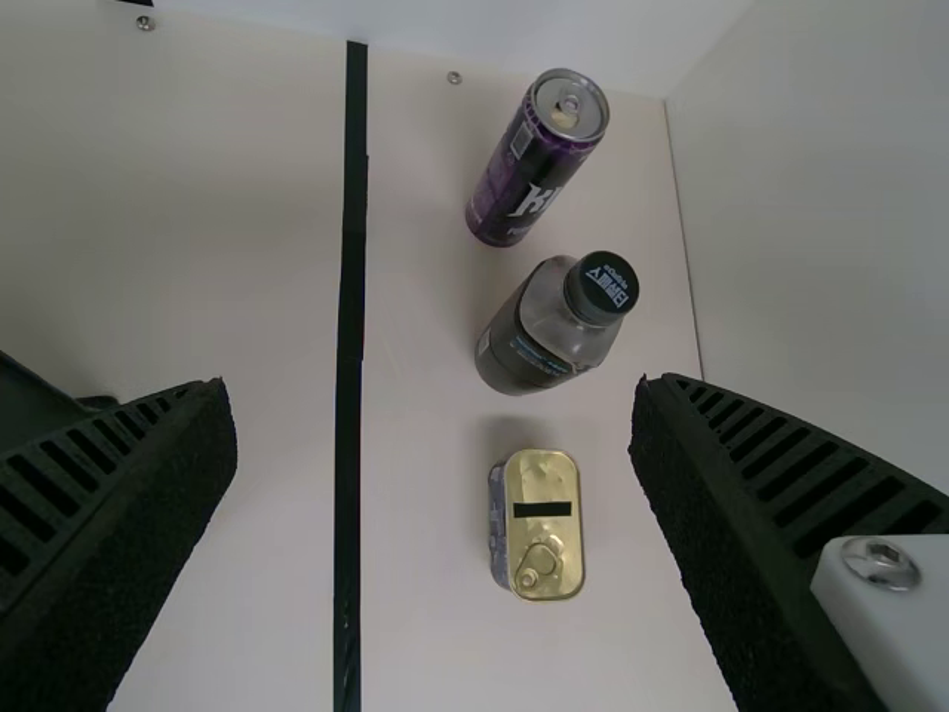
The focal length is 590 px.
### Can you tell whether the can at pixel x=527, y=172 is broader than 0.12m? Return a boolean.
false

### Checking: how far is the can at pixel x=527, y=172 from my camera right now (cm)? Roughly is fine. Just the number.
40

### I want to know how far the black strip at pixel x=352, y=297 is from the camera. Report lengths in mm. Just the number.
452

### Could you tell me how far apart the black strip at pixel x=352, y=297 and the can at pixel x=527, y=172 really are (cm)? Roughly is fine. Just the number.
16

